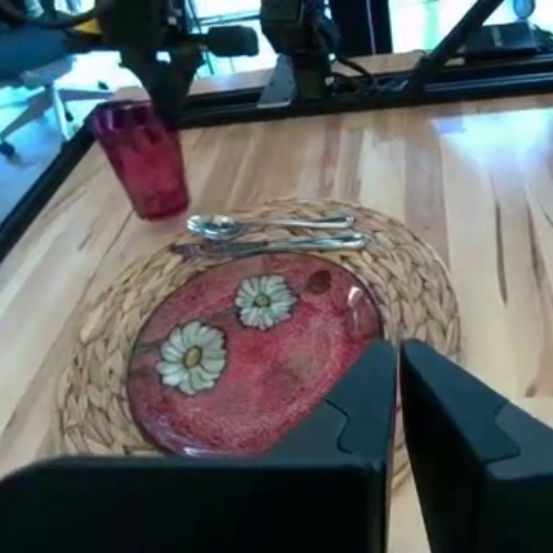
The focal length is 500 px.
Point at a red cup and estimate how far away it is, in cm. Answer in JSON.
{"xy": [142, 146], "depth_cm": 55.6}
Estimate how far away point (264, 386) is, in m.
0.415
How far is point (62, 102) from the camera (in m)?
2.834
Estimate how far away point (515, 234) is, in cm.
52.4
